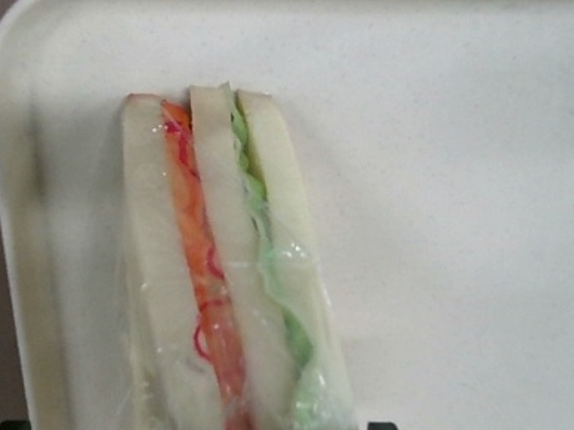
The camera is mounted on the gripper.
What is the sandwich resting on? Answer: A white tray.
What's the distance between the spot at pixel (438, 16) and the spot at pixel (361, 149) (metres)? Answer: 0.048
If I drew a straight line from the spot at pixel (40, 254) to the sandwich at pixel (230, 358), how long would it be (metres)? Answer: 0.092
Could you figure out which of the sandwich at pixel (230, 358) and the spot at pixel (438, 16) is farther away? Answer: spot at pixel (438, 16)
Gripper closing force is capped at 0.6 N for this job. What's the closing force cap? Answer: 0.6 N
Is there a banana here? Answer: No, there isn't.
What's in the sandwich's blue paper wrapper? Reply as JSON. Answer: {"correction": "the wrapper is clear plastic, not blue paper", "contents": "bread with orange-red and green fillings"}
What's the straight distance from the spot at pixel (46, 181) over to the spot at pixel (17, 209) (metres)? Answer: 0.013
